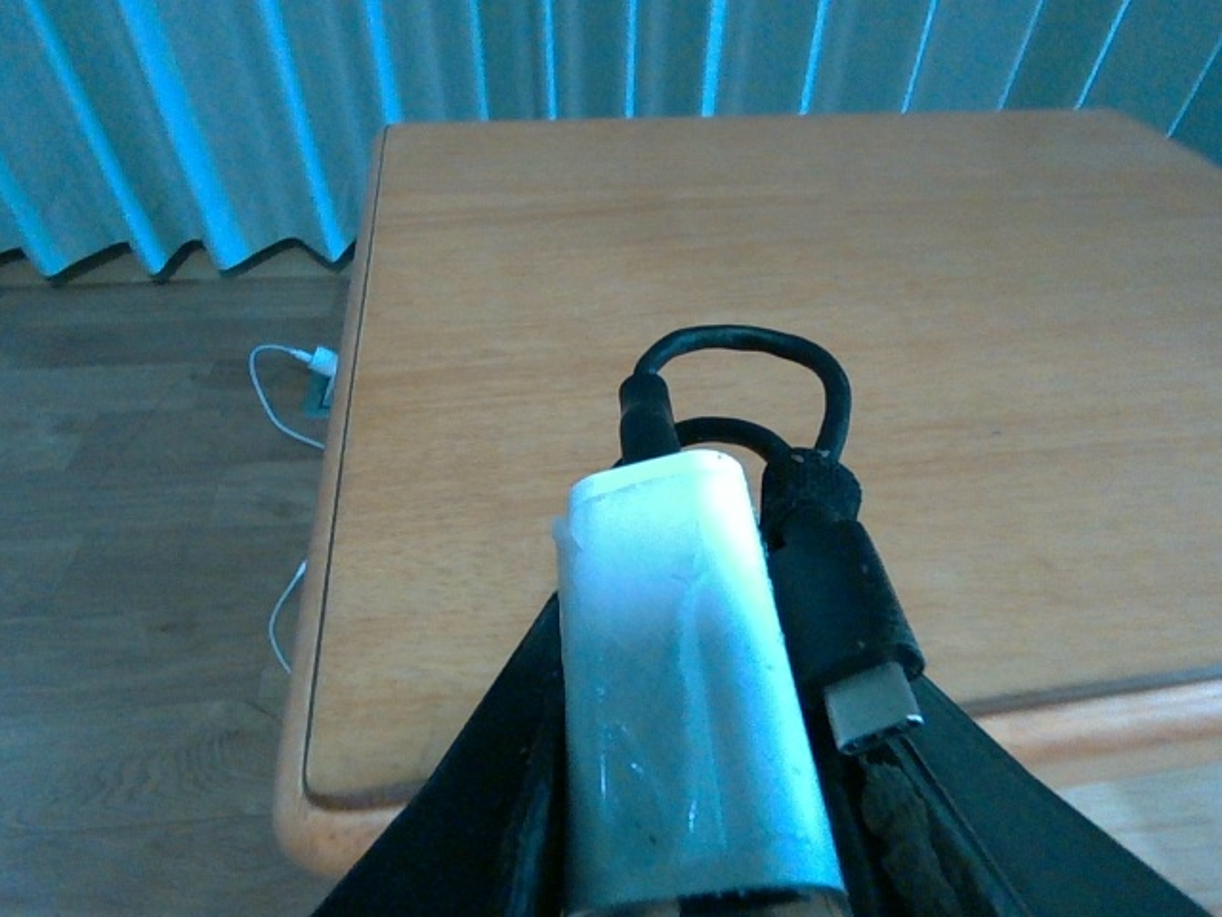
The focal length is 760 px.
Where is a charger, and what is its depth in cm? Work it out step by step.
Pixel: (659, 554)
Endpoints: (565, 685), (788, 668)
Size in the image = √((788 - 565)² + (685 - 668)²) = 224 px
Real size ≈ 2.1 cm
Depth = focal length × real size / size in the image = 760 × 2.1 / 224 = 7.1 cm
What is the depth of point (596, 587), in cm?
7.7
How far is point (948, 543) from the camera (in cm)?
21.5
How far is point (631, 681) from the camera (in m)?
0.070
